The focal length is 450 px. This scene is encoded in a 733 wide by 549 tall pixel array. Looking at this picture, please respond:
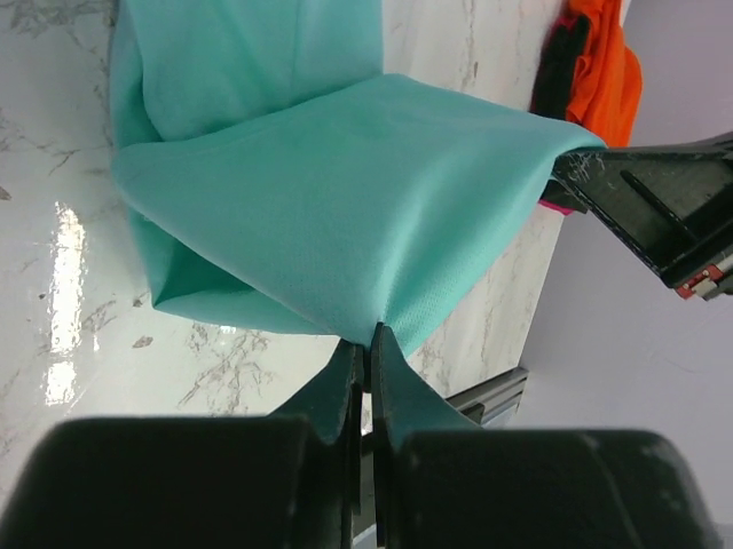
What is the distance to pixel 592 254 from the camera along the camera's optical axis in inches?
30.99

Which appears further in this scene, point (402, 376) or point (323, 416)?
point (402, 376)

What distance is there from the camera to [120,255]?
230 millimetres

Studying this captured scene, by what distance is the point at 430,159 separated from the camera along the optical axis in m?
0.191

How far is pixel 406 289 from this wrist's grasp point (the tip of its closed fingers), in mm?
20

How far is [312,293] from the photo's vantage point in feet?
0.468

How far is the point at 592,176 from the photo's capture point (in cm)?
23.1

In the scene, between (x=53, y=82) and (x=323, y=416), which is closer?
(x=323, y=416)

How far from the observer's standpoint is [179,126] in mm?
222

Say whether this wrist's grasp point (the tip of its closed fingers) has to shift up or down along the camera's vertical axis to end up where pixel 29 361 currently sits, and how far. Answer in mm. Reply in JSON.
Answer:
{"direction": "down", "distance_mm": 22}

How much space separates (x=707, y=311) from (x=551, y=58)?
474 millimetres

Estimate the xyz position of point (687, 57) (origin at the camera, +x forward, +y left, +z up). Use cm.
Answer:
(69.7, -49.4, 34.5)

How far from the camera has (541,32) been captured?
19.80 inches

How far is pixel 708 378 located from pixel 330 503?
84.4cm

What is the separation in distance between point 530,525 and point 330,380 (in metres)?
0.067

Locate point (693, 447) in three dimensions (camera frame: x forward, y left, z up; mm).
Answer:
(717, -518, -277)

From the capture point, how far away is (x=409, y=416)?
7.4 centimetres

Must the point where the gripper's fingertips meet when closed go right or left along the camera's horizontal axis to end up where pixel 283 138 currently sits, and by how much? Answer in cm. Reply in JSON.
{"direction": "left", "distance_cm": 4.1}

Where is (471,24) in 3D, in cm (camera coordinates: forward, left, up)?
(39.8, -8.8, 22.6)

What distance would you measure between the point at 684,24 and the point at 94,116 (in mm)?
856

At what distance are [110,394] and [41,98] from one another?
0.505 feet

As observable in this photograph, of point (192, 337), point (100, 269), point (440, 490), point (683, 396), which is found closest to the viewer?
point (440, 490)

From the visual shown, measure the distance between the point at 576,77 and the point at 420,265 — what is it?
1.526 feet

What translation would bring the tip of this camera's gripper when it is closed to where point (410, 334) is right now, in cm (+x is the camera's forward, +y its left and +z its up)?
(0.4, -1.4, -0.1)

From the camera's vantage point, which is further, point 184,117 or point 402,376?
point 184,117

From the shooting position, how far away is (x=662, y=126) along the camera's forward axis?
2.357ft

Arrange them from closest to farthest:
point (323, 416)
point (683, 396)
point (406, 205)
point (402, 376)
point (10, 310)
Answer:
point (323, 416)
point (402, 376)
point (406, 205)
point (10, 310)
point (683, 396)
